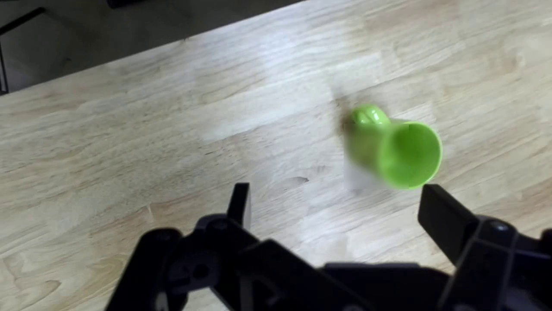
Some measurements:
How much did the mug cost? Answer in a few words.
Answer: Can't tell from the photo.
I need to know: is point (x=494, y=112) over 0.8 m from the camera?
Answer: No.
Point (x=226, y=195) is less than 0.6 m from camera, true?
Answer: Yes.
Would point (x=36, y=73) be more than 0.5 m from the camera in this shot?
Answer: Yes.
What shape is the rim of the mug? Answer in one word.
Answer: Round
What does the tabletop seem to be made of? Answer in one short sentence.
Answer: It seems to be made of light wood.
Depth comparison between the mug at (x=412, y=156) and point (x=380, y=261): which is farther?
Answer: Point (x=380, y=261).
